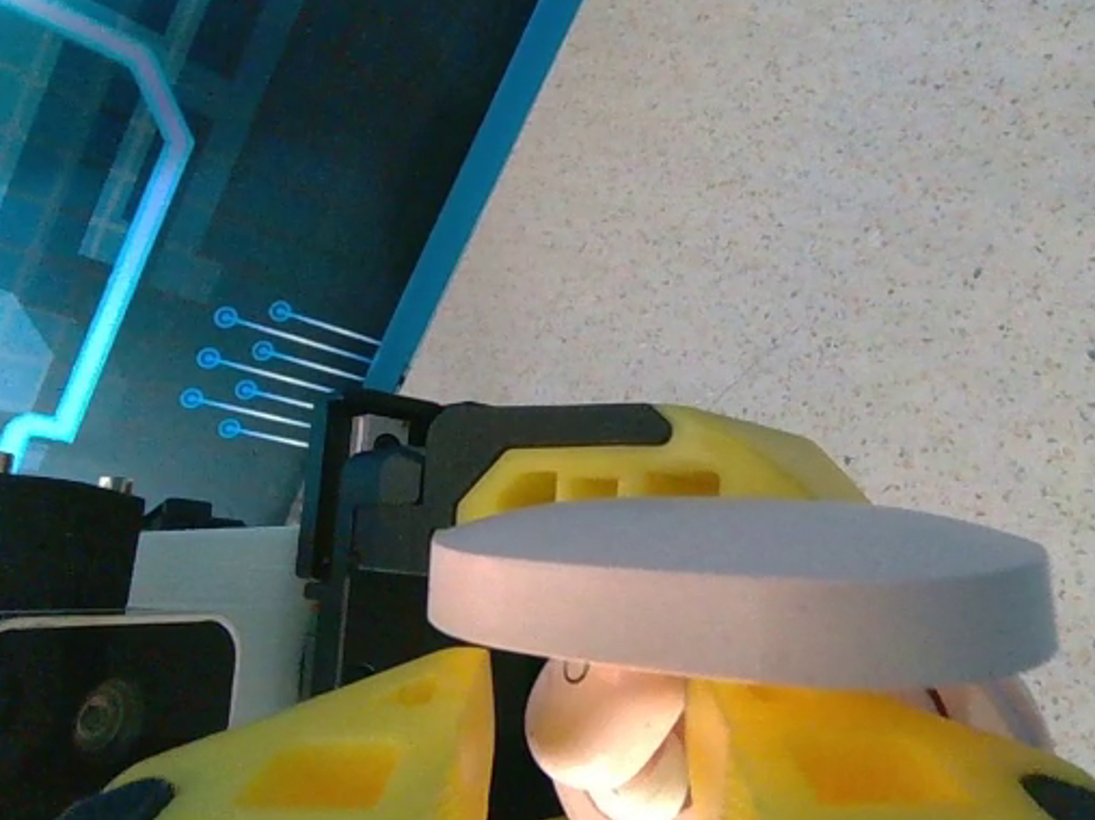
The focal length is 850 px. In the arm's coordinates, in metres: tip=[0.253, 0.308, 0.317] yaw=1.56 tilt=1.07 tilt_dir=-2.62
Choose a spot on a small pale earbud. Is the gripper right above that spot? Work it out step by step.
Small pale earbud: pixel (601, 719)
Spot straight below the gripper: (625, 692)
Gap right in the picture ≈ -0.004 m
Gap up in the picture ≈ -0.003 m
Picture right, in the arm's axes = (cos(yaw), sin(yaw)) = (cos(1.56), sin(1.56)) = (0.011, 1.000)
Picture up, in the arm's axes = (-sin(yaw), cos(yaw)) = (-1.000, 0.011)
Move = gap right × picture right + gap up × picture up = -0.004 × (0.011, 1.000) + (-0.003) × (-1.000, 0.011) = (0.003, -0.004) m
Goal = tip + move = (0.253, 0.308) + (0.003, -0.004) = (0.256, 0.304) m
Length of the move = √(0.003² + (-0.004)²) = 0.005 m
Lined up (within 0.02 m)? 0.005 < 0.02, so yes
